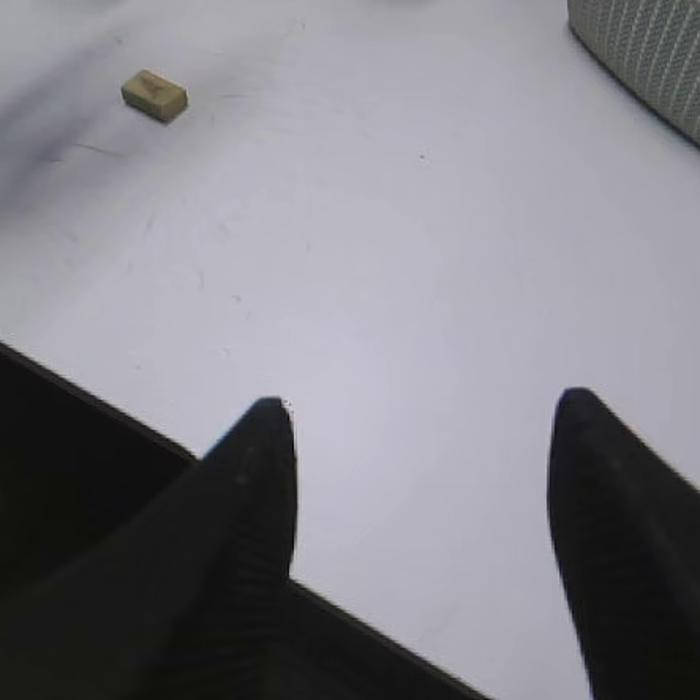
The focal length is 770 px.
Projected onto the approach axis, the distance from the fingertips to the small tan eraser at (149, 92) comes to 37.5 cm.
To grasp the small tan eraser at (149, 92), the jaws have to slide left.
